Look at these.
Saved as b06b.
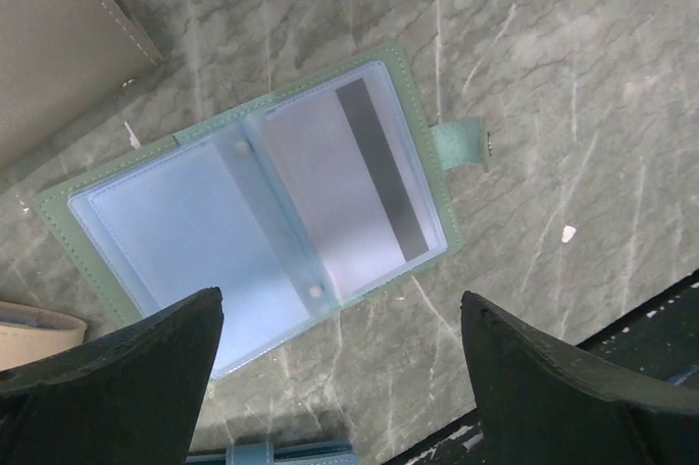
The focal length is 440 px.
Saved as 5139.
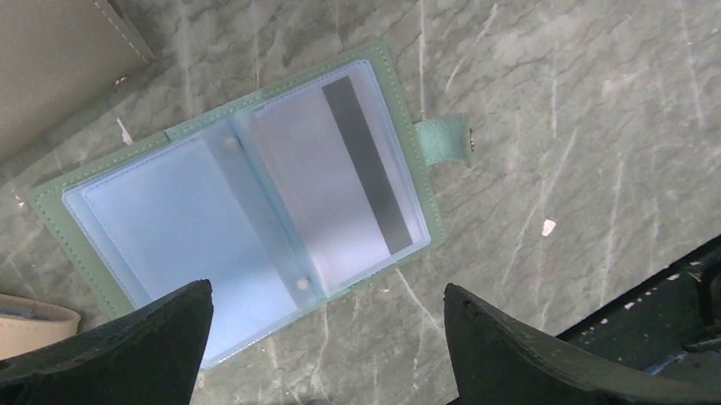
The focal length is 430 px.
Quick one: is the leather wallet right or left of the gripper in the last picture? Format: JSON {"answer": "left"}
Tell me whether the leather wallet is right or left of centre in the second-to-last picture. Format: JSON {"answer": "left"}
